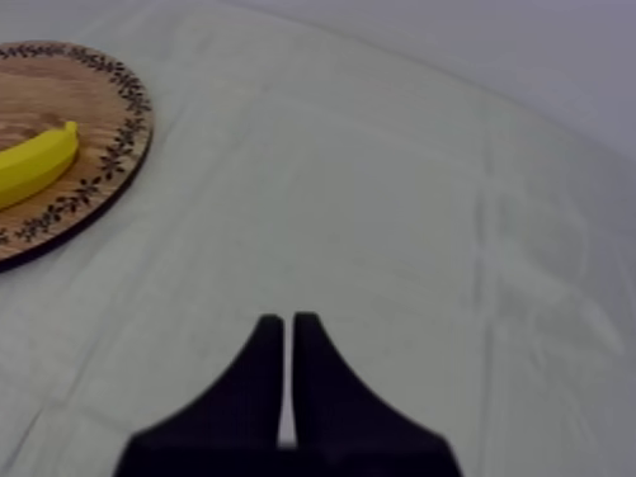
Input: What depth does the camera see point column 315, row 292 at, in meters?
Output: 0.331 meters
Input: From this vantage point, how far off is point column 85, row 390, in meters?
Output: 0.246 meters
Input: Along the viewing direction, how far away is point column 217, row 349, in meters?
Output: 0.284 meters
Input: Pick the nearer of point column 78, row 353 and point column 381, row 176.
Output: Point column 78, row 353
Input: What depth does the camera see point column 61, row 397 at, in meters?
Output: 0.239 meters
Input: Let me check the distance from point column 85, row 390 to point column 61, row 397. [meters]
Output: 0.015 meters
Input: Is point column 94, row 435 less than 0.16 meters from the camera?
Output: No
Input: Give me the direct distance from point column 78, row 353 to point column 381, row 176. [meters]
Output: 0.285 meters
